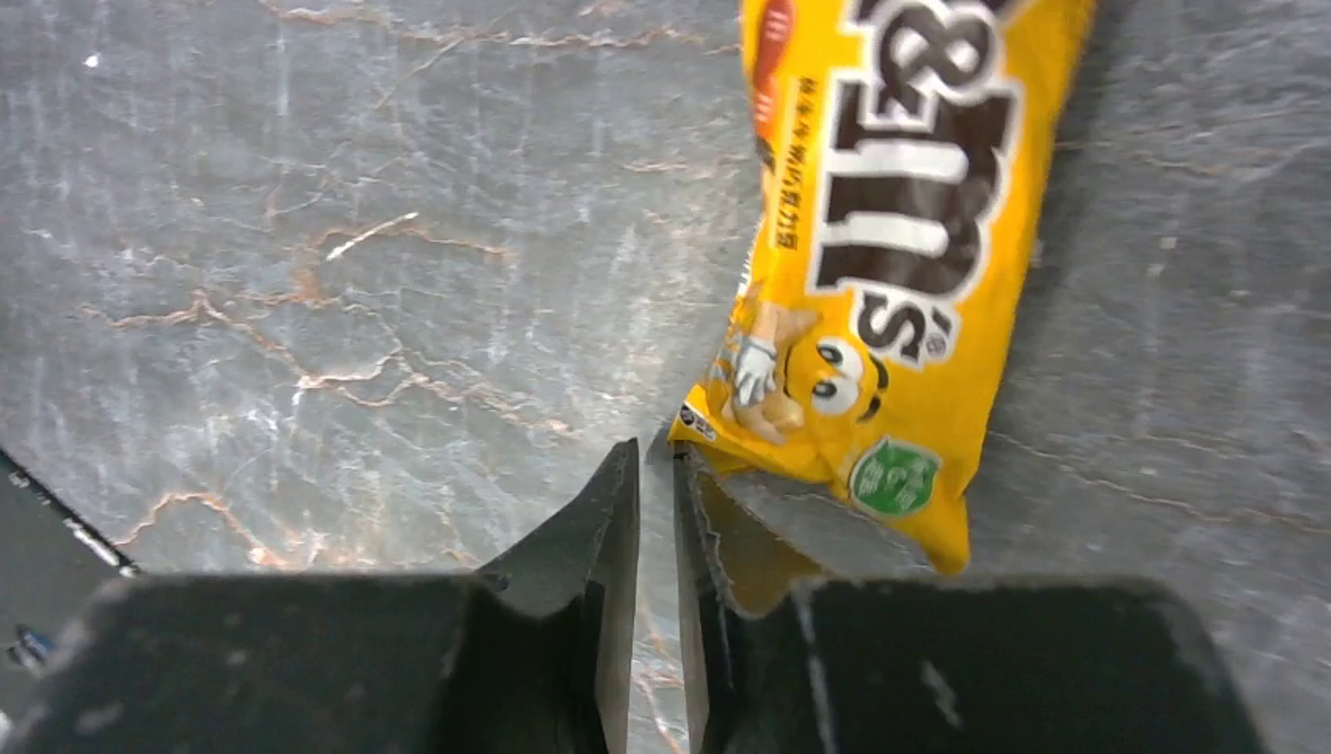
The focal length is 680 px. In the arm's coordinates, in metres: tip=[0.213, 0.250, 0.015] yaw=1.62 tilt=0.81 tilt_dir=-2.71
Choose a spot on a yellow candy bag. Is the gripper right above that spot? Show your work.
Yellow candy bag: pixel (907, 90)
Spot straight below the gripper: (667, 447)
Error right in the picture ≈ 0.050 m
Error up in the picture ≈ 0.065 m
Picture right, in the arm's axes = (cos(yaw), sin(yaw)) = (cos(1.62), sin(1.62)) = (-0.049, 0.999)
Picture up, in the arm's axes = (-sin(yaw), cos(yaw)) = (-0.999, -0.049)
Move = error right * picture right + error up * picture up = 0.050 * (-0.049, 0.999) + 0.065 * (-0.999, -0.049) = (-0.067, 0.047) m
Goal = tip + move = (0.213, 0.250) + (-0.067, 0.047) = (0.146, 0.297) m
Distance to move = sqrt((-0.067)^2 + 0.047^2) = 0.082 m
Lined up (within 0.02 m)? 0.082 >= 0.02, so no
